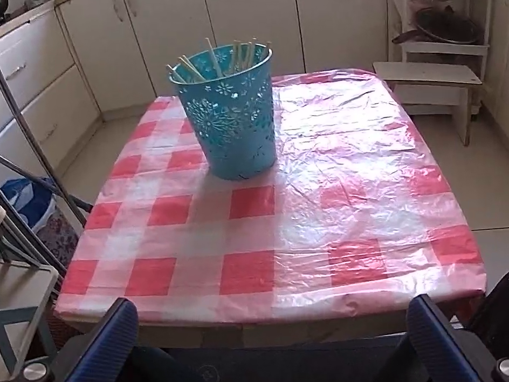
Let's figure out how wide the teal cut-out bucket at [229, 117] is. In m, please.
0.114

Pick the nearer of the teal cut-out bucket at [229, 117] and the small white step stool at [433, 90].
teal cut-out bucket

